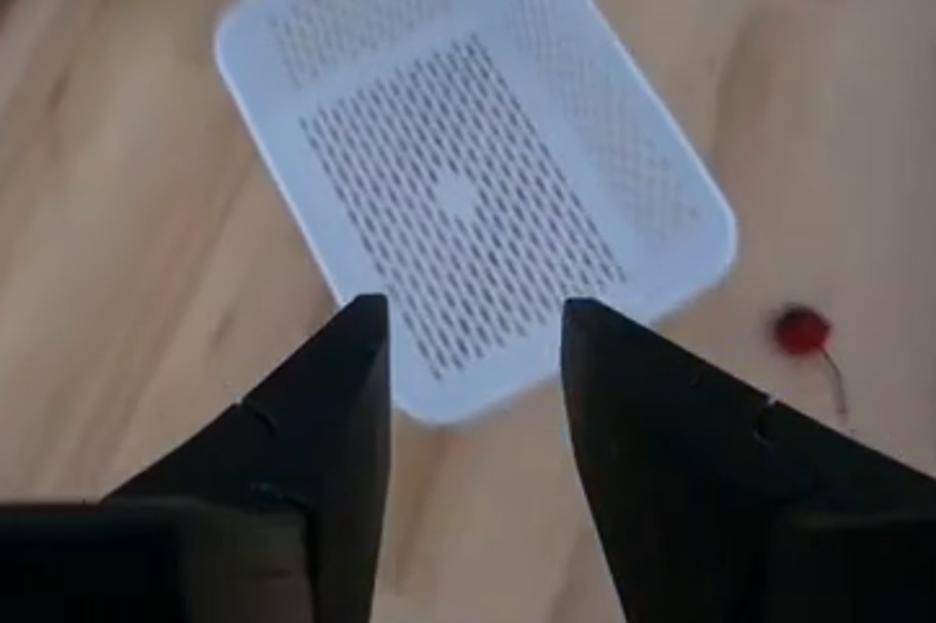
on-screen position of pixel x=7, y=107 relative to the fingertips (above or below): above
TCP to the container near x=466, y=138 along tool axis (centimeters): 30
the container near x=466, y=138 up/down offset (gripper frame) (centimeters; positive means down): 6
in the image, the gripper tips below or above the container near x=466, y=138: below
